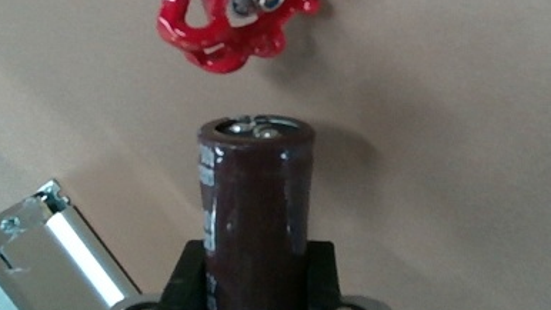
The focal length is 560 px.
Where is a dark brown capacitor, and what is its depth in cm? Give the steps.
Position in the image: (254, 159)
Endpoints: (206, 246), (306, 246)
Size in the image = 306 - 206 = 100 px
True size ≈ 2.5 cm
Depth = focal length · true size / size in the image = 560 · 2.5 / 100 = 14.0 cm
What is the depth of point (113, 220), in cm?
21.4
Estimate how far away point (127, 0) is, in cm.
18.5
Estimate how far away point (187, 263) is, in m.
0.146
